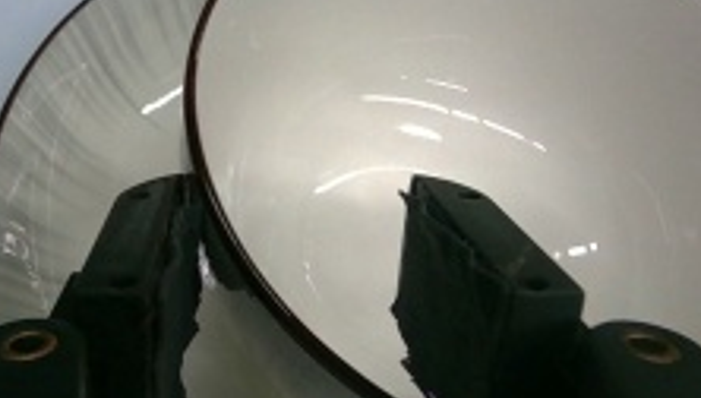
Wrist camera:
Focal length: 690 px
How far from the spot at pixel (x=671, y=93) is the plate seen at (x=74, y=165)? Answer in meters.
Measured in 3D, the distance from the plate seen at (x=74, y=165) to the spot at pixel (x=671, y=93) is 0.128 metres.
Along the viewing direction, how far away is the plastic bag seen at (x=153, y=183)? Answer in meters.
I can't find the plastic bag in this picture.
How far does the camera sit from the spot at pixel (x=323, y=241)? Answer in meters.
The spot at pixel (x=323, y=241) has a depth from the camera of 0.170 metres.
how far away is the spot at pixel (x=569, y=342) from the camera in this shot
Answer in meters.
The camera depth at the spot at pixel (x=569, y=342) is 0.077 metres.
